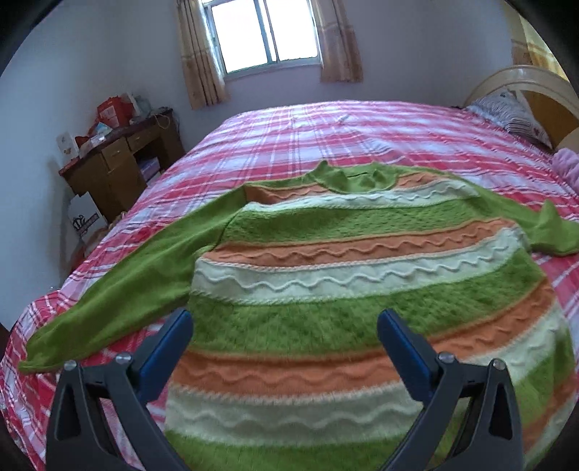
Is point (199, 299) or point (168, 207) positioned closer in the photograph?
point (199, 299)

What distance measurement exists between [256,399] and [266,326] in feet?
0.193

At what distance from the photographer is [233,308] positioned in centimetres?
18.2

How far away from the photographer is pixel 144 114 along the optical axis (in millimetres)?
1589

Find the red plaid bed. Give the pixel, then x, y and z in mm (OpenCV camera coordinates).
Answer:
(325,133), at (116, -301, 528)

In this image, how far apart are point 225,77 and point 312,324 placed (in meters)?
2.232

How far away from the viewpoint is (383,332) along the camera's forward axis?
0.098 meters

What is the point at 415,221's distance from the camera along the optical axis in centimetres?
22.3

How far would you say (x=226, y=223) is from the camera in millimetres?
249

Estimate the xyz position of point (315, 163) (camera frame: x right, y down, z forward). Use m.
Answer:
(0.061, -0.152, 0.383)

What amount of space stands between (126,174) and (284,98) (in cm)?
149.6

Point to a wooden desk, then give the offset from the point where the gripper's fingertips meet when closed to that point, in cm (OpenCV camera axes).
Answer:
[119,159], offset (-112.2, -63.4, 100.9)

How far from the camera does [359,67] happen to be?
1.373 metres

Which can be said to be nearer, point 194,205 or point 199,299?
point 199,299

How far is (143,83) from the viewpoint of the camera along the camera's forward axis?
1465mm

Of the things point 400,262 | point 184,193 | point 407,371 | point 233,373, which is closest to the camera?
point 407,371

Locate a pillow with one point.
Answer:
(510, 116)

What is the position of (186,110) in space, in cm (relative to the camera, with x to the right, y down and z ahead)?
(-95.4, -135.3, 174.3)

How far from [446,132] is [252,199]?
662mm

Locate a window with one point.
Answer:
(267, 32)

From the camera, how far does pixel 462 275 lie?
157 mm
